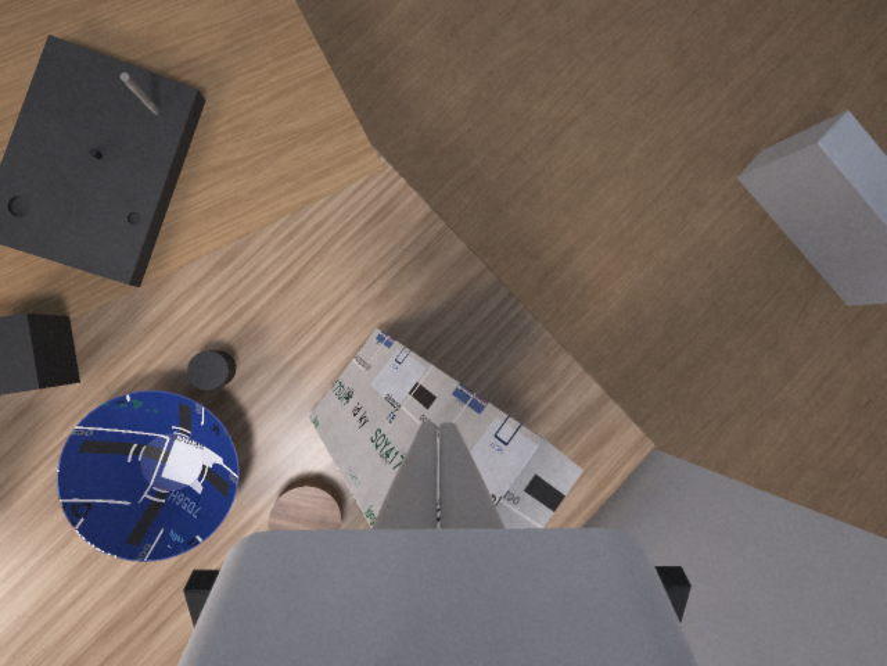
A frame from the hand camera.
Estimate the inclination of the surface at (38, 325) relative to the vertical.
roughly 0 degrees

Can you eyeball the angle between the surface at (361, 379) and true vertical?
roughly 22 degrees

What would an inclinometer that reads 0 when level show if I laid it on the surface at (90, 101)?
roughly 0 degrees

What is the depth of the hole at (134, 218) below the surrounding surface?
roughly 0.4 centimetres

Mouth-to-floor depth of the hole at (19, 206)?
roughly 0.4 centimetres

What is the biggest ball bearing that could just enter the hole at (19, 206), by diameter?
roughly 1.5 centimetres

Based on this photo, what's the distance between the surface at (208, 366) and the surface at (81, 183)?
roughly 16.0 centimetres

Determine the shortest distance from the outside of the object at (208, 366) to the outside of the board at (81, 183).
roughly 7.0 centimetres

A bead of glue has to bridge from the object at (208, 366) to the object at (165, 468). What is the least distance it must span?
roughly 1.5 centimetres

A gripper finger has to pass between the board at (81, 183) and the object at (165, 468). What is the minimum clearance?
roughly 8.0 centimetres

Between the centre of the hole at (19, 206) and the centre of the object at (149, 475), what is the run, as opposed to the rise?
roughly 21.2 centimetres

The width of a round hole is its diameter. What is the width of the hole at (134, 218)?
roughly 1.0 centimetres

